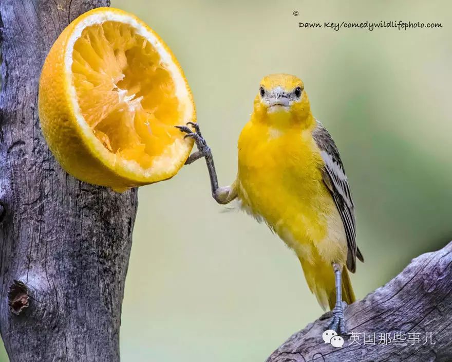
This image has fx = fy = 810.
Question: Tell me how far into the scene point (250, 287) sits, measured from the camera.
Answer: Approximately 0.456m

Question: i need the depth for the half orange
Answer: Approximately 0.332m

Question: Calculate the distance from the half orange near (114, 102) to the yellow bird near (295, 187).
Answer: Approximately 0.096m

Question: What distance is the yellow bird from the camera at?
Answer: Approximately 0.375m

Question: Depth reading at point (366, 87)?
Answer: Approximately 0.393m

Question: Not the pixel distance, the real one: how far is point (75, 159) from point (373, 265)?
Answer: Approximately 0.176m

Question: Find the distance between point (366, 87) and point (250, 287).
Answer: Approximately 0.134m

